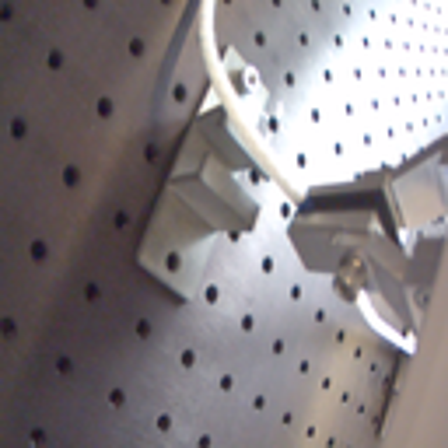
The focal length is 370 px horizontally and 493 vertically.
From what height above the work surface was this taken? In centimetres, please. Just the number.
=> 13.9
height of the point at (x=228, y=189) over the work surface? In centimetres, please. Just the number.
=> 2.8
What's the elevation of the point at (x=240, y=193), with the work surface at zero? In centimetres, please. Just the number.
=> 2.8
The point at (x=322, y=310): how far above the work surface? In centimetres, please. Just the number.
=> 0.0
